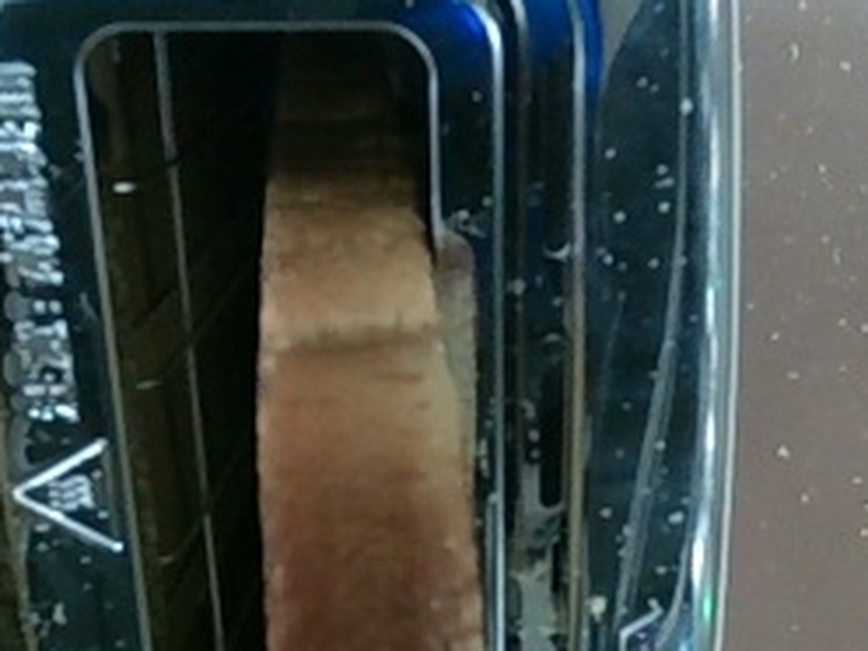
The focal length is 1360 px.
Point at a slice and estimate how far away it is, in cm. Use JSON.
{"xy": [358, 425], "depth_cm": 11.9}
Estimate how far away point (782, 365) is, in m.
0.341
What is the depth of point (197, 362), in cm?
16.7
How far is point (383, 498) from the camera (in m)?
0.116
